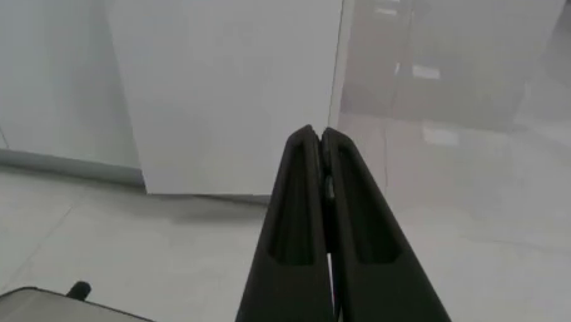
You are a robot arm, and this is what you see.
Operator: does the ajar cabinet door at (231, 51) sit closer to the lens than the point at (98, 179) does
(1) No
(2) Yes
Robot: (2)
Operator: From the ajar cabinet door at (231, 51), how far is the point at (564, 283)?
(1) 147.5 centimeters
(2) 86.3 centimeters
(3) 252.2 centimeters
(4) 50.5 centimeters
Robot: (2)
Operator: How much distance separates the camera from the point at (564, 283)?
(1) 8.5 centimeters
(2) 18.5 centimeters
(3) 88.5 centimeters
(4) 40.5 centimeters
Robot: (3)
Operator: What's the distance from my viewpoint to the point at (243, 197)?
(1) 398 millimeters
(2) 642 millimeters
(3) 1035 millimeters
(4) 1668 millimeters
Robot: (3)
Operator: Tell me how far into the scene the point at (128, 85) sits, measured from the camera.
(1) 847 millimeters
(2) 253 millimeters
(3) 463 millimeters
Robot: (1)
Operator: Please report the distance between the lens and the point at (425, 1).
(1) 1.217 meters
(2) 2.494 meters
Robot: (1)
